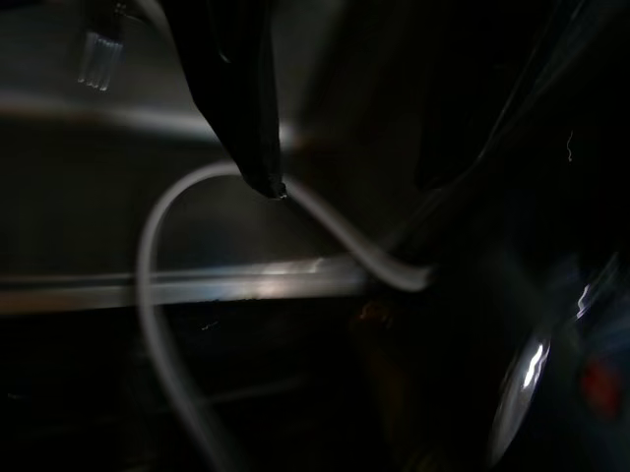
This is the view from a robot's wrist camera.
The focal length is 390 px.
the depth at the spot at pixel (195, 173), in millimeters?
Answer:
approximately 395 millimeters
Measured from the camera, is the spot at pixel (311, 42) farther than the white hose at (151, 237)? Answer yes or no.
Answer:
yes
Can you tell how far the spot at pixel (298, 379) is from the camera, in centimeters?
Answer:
approximately 46.9 centimeters
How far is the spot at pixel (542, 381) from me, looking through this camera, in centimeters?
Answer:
approximately 35.0 centimeters
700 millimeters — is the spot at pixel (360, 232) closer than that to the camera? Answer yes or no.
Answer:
yes
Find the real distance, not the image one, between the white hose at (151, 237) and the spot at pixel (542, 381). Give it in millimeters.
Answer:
approximately 378 millimeters
